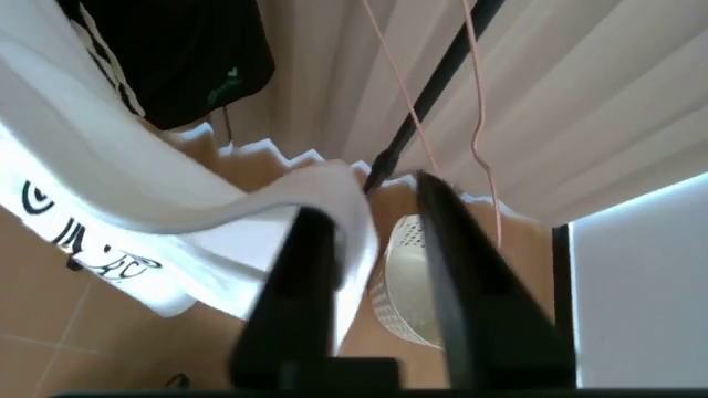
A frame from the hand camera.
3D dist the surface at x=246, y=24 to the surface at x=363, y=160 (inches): 30.7
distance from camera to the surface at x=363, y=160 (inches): 53.0
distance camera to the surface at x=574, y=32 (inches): 28.4
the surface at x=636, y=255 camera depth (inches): 46.0
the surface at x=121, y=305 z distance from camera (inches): 44.3
